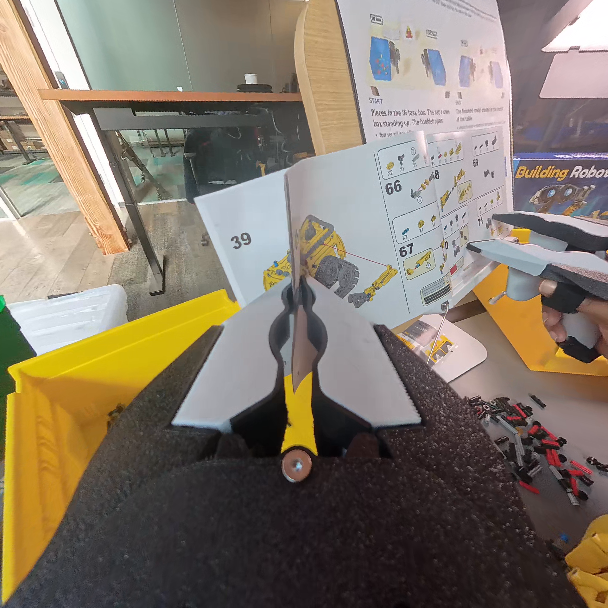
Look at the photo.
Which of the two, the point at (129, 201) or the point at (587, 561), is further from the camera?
point at (129, 201)

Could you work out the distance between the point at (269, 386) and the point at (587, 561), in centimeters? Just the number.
27.6

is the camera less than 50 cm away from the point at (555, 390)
yes

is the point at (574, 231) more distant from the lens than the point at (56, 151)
no

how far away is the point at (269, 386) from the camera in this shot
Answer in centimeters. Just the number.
7.3

